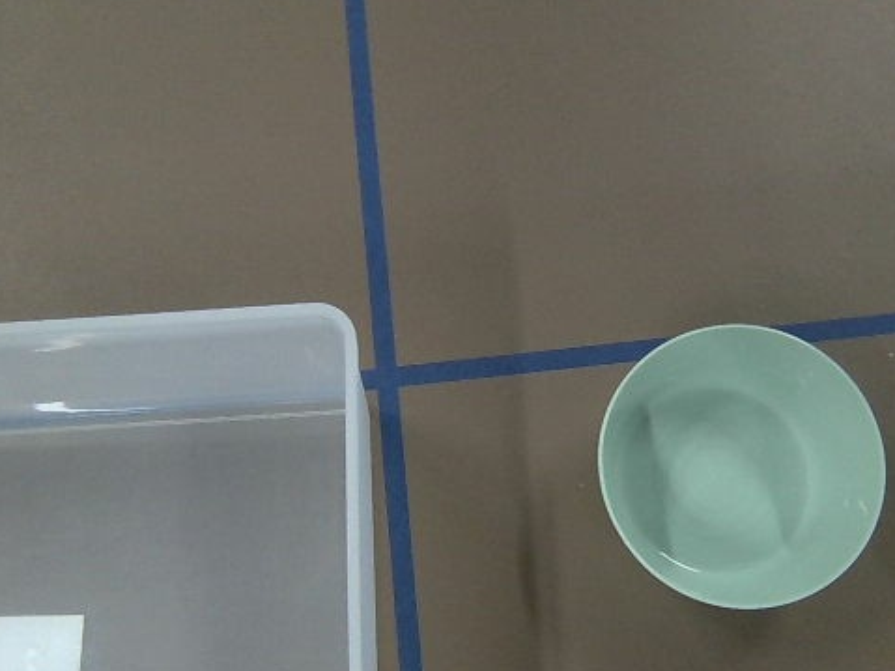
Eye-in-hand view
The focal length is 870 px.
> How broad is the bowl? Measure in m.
0.119 metres
